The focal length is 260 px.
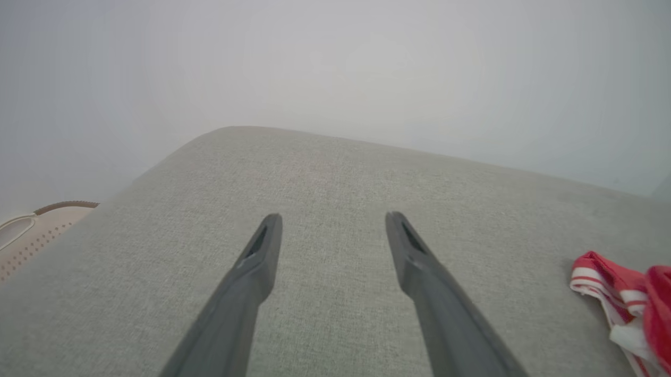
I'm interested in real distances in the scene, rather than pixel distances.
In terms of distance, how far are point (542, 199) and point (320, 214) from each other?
263mm

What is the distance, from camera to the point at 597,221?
0.278m

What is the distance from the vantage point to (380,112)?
0.504 meters

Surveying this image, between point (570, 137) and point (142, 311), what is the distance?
0.719m

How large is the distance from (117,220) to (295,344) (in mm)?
208

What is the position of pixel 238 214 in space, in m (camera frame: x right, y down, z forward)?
(-0.096, 0.026, 0.258)

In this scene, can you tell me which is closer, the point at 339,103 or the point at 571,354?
the point at 571,354

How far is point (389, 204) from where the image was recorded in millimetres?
276

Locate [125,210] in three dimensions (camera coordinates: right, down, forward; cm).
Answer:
(-20.9, 2.1, 25.3)

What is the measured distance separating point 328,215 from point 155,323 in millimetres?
156

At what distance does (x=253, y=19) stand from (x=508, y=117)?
1.660ft

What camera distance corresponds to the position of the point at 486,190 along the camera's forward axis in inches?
12.13

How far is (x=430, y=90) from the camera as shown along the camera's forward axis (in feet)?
1.560

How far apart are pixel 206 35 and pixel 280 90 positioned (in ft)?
0.527

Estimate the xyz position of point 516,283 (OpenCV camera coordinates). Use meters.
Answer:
(0.147, 0.077, 0.211)

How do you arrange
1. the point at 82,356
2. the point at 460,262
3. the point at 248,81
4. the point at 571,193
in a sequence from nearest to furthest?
the point at 82,356 → the point at 460,262 → the point at 571,193 → the point at 248,81

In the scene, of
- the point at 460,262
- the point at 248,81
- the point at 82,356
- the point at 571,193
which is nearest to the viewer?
the point at 82,356

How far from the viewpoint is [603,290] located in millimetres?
205

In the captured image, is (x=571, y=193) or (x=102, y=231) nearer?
(x=102, y=231)

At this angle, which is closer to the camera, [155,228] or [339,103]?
[155,228]

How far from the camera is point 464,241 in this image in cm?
24.1

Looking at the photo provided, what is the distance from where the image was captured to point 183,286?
0.195 metres

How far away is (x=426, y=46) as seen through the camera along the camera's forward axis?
1.434 feet
